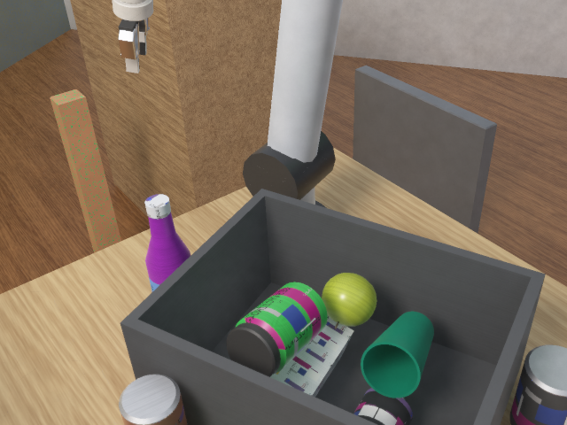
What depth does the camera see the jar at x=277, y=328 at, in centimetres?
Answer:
70.6 cm
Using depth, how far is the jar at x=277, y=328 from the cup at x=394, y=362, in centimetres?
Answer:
18.0 cm
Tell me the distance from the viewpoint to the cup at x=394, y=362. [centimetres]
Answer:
79.4 cm
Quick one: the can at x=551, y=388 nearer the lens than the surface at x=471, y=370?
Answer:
yes
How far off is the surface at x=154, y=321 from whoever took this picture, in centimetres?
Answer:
75.3 cm
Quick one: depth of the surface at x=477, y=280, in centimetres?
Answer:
79.3 cm
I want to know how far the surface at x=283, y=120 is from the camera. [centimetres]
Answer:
92.9 cm
